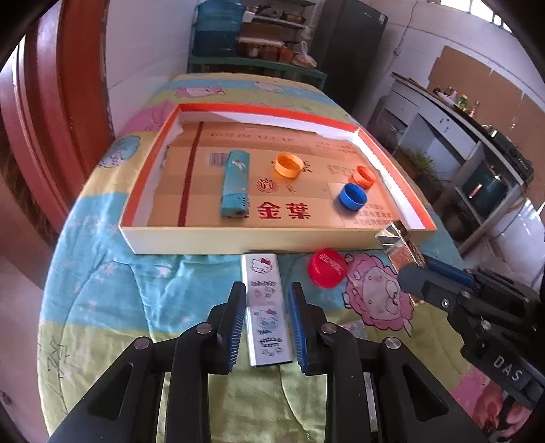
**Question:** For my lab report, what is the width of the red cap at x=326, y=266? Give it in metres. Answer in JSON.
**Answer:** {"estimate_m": 0.029}

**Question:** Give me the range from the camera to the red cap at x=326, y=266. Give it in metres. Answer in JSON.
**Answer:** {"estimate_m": 0.152}

